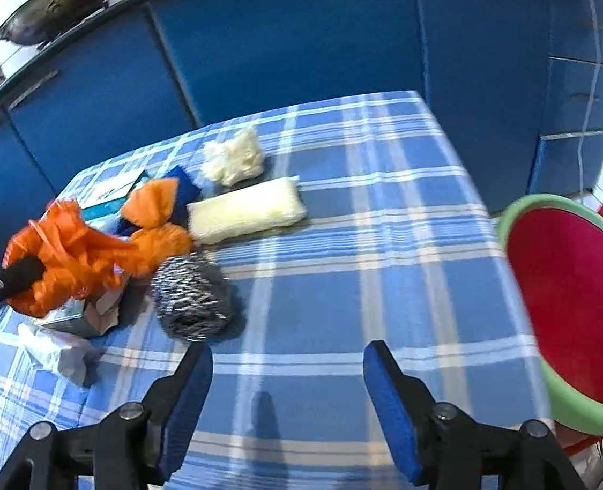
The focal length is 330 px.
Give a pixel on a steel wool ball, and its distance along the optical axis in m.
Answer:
(192, 302), 0.164 m

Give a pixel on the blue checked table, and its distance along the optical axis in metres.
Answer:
(371,224), 0.224 metres

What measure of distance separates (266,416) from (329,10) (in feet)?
1.97

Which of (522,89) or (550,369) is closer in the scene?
(550,369)

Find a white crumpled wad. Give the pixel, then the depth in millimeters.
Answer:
(232,157), 268 millimeters

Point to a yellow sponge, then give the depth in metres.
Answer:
[248,211], 0.232 metres

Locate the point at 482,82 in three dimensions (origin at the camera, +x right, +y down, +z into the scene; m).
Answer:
(0.409, -0.369, 0.594)

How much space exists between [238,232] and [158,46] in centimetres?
46.7

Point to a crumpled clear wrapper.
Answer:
(55, 353)

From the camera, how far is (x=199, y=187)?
0.31 metres

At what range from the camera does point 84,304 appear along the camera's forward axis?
0.20 metres

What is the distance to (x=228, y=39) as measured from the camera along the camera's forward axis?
1.589ft

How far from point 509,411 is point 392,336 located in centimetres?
7.6

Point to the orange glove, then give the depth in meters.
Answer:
[71, 251], 0.173 meters

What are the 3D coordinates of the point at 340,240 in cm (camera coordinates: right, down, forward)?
(2.6, -0.3, 22.0)

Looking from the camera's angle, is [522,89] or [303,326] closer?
[303,326]

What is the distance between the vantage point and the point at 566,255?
0.30m

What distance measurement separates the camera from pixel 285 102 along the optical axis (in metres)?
0.59

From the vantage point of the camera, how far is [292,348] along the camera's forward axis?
0.566ft

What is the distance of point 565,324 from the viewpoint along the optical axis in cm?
32.9

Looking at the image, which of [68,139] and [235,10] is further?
[68,139]

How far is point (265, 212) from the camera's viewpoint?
228 mm

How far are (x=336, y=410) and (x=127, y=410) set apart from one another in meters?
0.10
